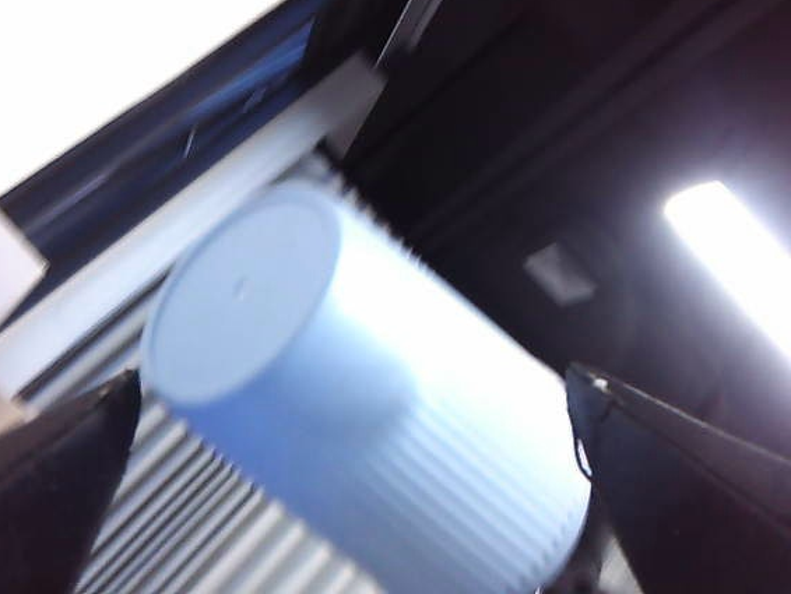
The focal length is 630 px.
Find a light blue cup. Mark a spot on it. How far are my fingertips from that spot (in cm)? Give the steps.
Where the fingertips would meet: at (353, 387), depth ≈ 13.3 cm
Light blue cup: at (333, 366), depth ≈ 14.3 cm
Ahead = object depth - fingertip depth = 14.3 - 13.3 = 1.0 cm
Right of the fingertips ≈ -0.5 cm
Down from the fingertips ≈ -0.3 cm
Distance = sqrt(ahead^2 + right^2 + down^2) = sqrt(1.0^2 + (-0.5)^2 + (-0.3)^2) = 1.2 cm
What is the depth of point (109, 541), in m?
2.751
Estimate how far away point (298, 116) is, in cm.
296.8
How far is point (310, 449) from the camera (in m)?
0.146
